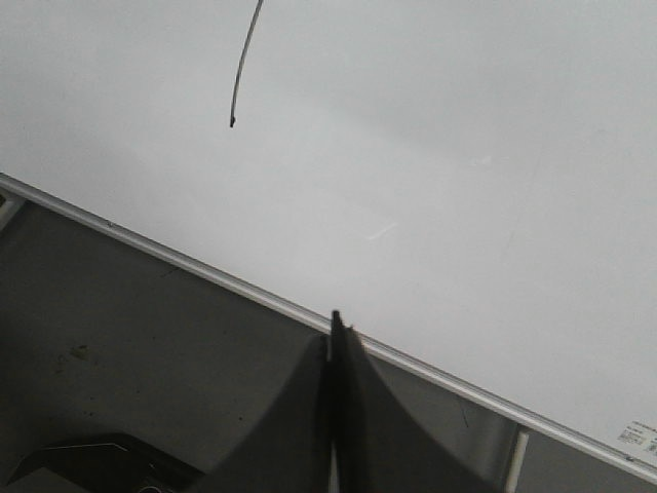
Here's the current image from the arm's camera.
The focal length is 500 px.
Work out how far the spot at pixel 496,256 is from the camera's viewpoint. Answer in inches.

15.6 in

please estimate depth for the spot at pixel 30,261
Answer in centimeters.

126.6 cm

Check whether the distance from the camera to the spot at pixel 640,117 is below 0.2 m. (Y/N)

N

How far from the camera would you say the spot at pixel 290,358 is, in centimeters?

117.1 cm

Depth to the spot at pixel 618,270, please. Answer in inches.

14.5 in

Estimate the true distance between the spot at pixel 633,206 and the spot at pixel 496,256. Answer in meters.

0.097 m

